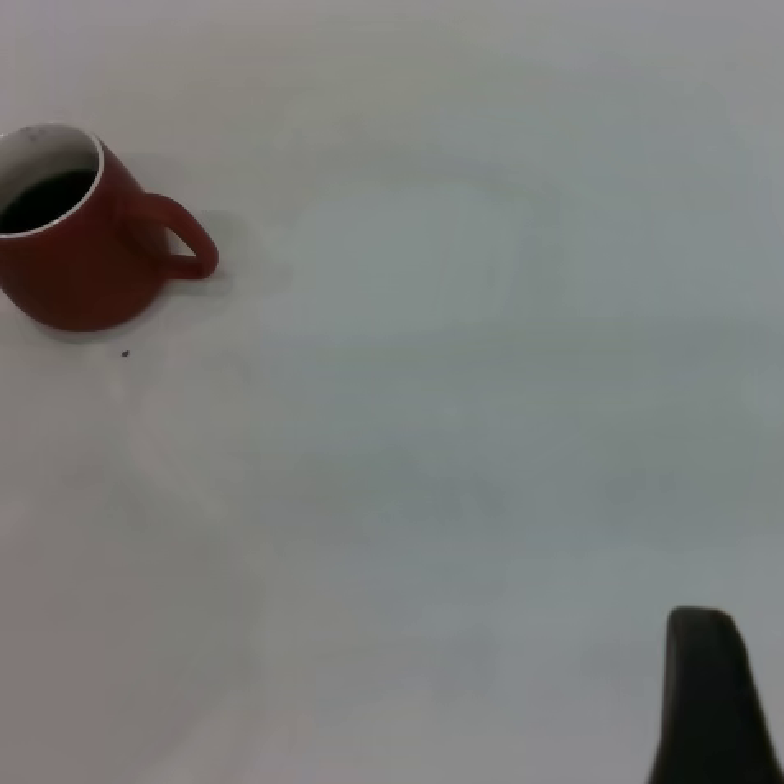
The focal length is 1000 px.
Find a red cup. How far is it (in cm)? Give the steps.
Location: (86, 270)
Edge pixels: (109, 150), (109, 326)
Size in pixels = 326 - 150 = 176 px
Real size ≈ 10.0 cm
Distance = focal length * real size / size in pixels = 1000 * 10.0 / 176 = 56.8 cm
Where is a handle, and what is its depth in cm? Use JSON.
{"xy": [158, 209], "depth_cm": 53.4}
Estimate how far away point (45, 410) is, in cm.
55.3
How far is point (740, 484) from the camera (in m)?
0.51
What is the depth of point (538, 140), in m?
0.64
